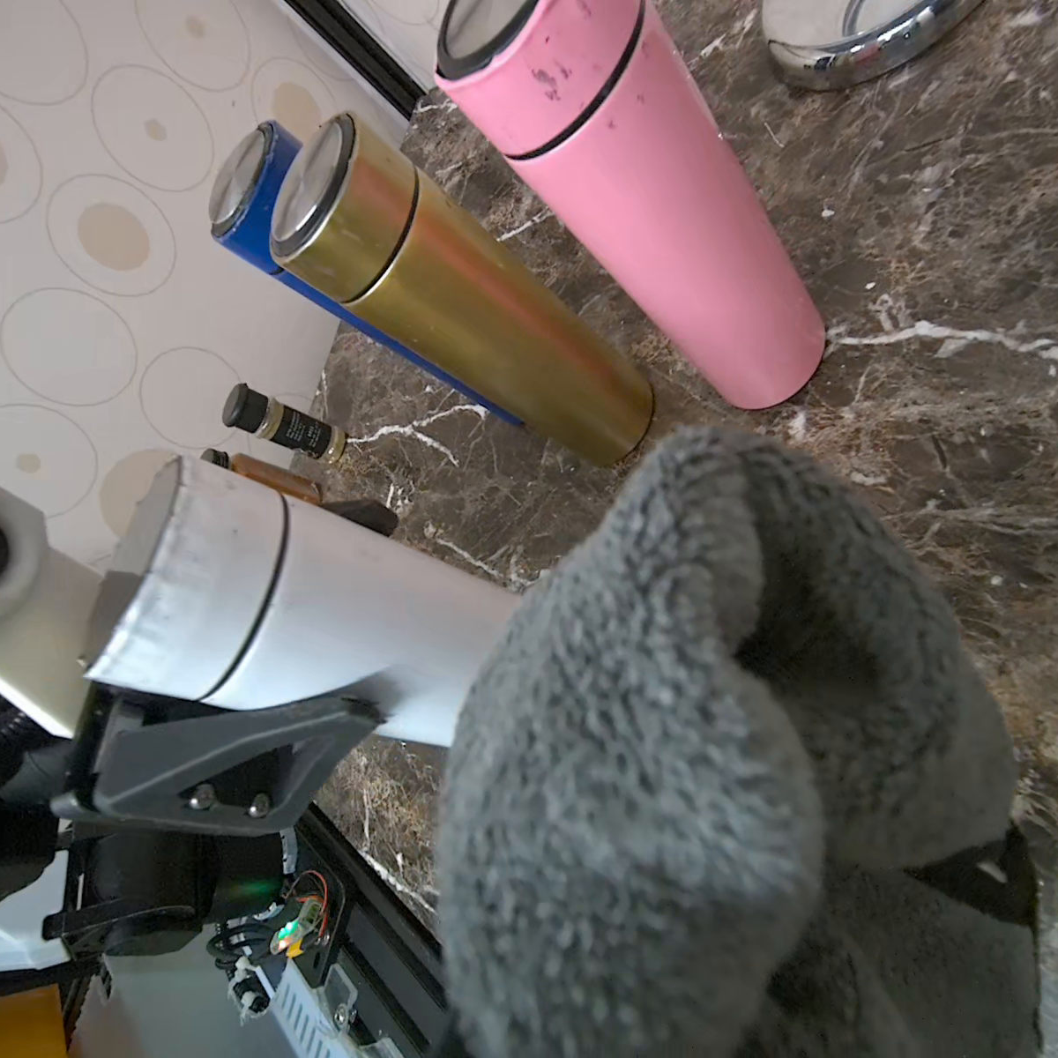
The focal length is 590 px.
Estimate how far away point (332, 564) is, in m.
0.170
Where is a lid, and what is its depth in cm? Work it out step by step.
Position in the image: (238, 174)
Edge pixels: (214, 235), (257, 127)
Size in pixels = √((257 - 214)² + (235 - 127)²) = 116 px
Physical size ≈ 5.5 cm
Depth = focal length · physical size / size in pixels = 590 · 5.5 / 116 = 28.0 cm
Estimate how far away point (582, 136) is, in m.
0.184
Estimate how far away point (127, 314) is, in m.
0.606
